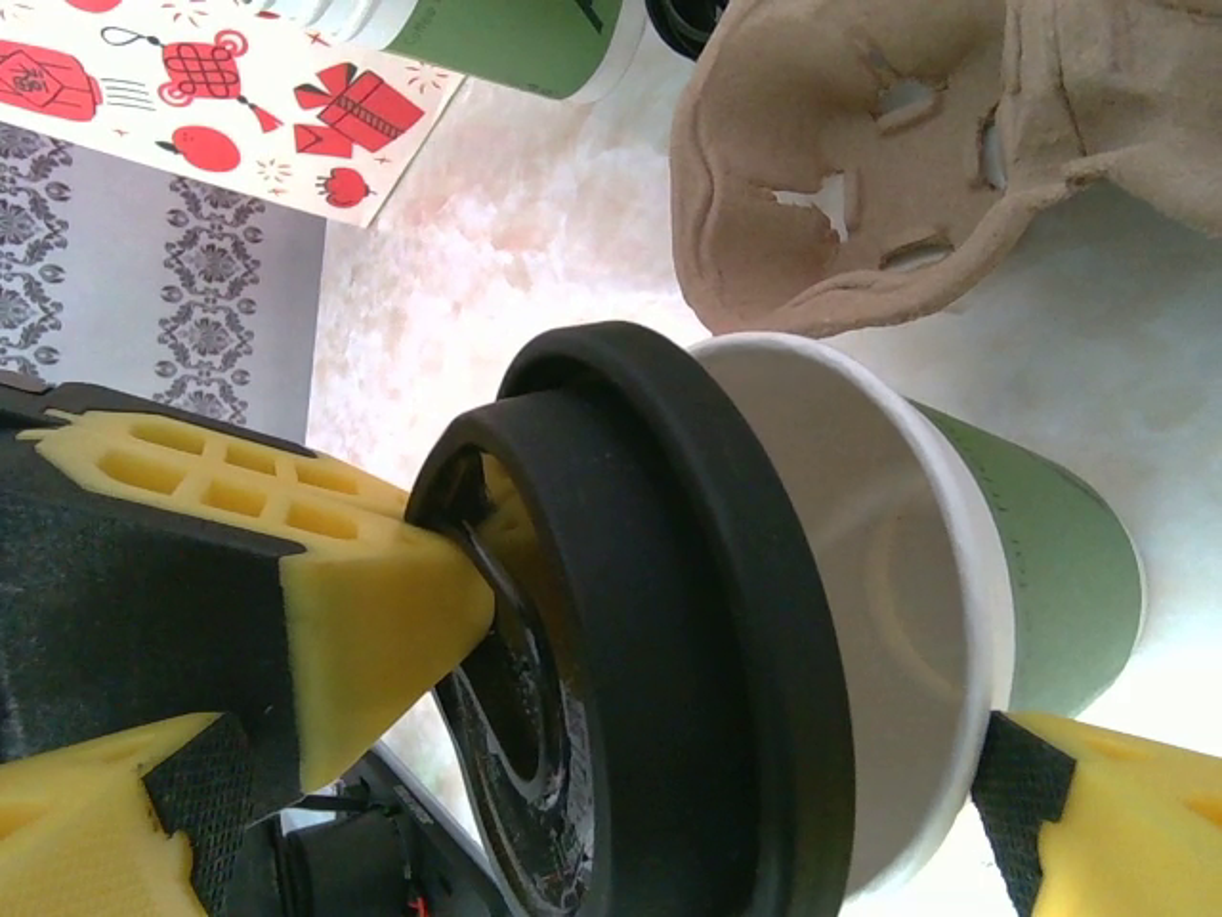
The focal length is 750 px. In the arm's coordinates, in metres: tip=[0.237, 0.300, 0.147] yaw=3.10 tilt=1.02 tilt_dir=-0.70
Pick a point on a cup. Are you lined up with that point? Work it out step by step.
Cup: at (558, 48)
Where the gripper would land if lowered straight down: (616, 750)
Offset right in the image ≈ -0.153 m
Offset up in the image ≈ 0.218 m
Image right, in the arm's axes = (cos(yaw), sin(yaw)) = (cos(3.10), sin(3.10)) = (-0.999, 0.042)
Image up, in the arm's axes = (-sin(yaw), cos(yaw)) = (-0.042, -0.999)
Move = offset right × image right + offset up × image up = -0.153 × (-0.999, 0.042) + 0.218 × (-0.042, -0.999) = (0.144, -0.224) m
Target = tip + move = (0.237, 0.300) + (0.144, -0.224) = (0.381, 0.076) m
Length of the move = √(0.144² + (-0.224)²) = 0.266 m
Lined up (within 0.02 m)? 0.266 ≥ 0.02, so no
